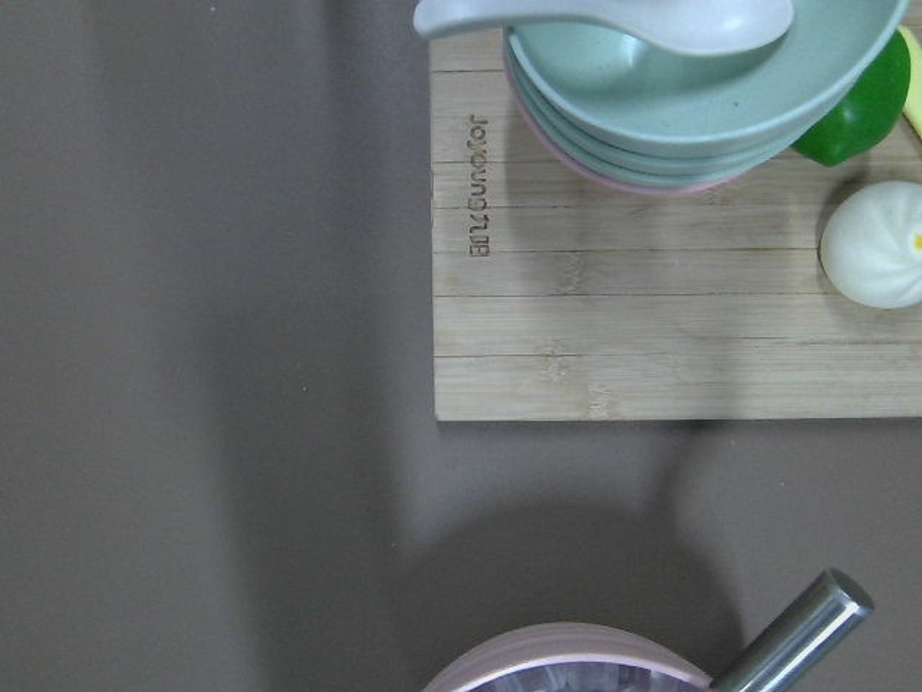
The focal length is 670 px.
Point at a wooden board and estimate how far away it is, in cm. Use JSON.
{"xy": [612, 306], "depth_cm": 33.9}
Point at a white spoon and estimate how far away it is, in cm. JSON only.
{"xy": [689, 28], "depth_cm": 26.3}
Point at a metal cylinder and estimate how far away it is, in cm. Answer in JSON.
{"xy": [833, 604], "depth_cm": 22.6}
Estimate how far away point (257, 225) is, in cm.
35.3
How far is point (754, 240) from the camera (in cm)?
33.6
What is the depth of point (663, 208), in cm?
33.6
